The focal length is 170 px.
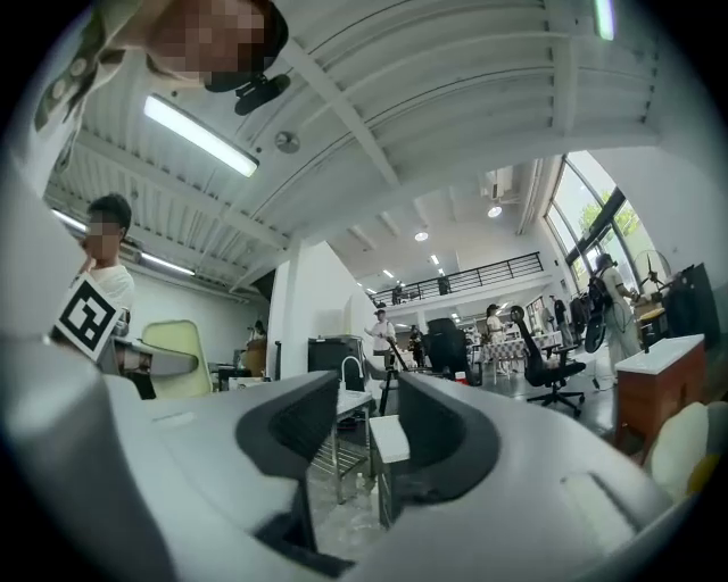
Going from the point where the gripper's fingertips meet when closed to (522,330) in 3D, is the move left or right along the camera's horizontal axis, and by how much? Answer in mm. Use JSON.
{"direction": "right", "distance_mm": 1521}

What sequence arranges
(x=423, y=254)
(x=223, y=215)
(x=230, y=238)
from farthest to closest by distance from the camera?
(x=423, y=254), (x=230, y=238), (x=223, y=215)

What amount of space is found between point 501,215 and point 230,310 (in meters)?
9.810

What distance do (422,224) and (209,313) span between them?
7.894 metres

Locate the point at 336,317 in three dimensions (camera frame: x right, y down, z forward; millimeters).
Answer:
(-676, 671, 3745)

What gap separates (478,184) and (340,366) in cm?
646.7

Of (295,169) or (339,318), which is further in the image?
(339,318)

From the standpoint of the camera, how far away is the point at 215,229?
7.015ft

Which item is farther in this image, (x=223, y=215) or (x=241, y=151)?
(x=223, y=215)

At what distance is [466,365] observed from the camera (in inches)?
59.13

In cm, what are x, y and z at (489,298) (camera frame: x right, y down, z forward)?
(456.8, 39.9, 554.5)

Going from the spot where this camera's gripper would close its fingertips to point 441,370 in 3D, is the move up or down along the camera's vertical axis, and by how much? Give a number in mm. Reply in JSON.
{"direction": "down", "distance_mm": 836}

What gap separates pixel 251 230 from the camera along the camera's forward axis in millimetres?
2070

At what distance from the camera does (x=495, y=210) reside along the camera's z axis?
187.62 inches

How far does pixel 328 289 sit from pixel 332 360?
7.044ft

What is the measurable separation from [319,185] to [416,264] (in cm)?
614.9

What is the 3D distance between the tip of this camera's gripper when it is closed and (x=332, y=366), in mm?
1907

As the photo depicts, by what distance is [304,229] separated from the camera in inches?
90.49

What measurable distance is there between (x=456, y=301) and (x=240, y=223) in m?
6.736

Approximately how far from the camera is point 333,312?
12.232 feet

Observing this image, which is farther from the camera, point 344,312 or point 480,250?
point 480,250

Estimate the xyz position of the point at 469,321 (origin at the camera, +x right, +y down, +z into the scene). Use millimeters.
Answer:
(4147, 1353, 6242)

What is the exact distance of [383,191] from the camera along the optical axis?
5.429 feet

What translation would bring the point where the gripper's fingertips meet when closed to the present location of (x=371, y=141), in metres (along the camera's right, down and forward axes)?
(0.047, -1.252, 1.044)

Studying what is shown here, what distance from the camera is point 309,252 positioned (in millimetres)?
2352

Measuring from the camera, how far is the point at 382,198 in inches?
65.59

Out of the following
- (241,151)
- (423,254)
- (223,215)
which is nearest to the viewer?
(241,151)
